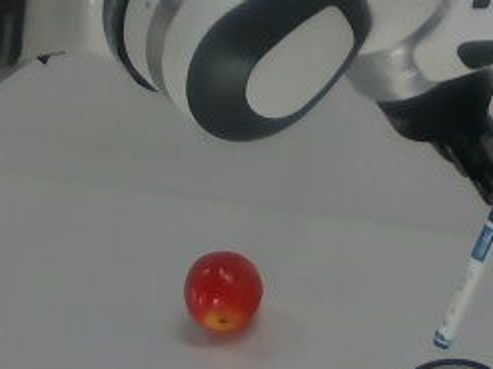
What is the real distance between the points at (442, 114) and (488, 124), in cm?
4.0
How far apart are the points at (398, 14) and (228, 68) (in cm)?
11.5
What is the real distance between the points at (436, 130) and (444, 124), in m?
0.007
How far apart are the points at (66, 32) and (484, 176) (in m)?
0.303
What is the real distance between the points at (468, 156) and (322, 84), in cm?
18.5
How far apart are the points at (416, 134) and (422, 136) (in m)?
0.004
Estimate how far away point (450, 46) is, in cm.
70.0
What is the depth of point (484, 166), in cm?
82.9
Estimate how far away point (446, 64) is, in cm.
71.1
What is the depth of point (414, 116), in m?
0.760
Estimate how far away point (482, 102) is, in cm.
76.7
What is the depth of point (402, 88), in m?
0.727
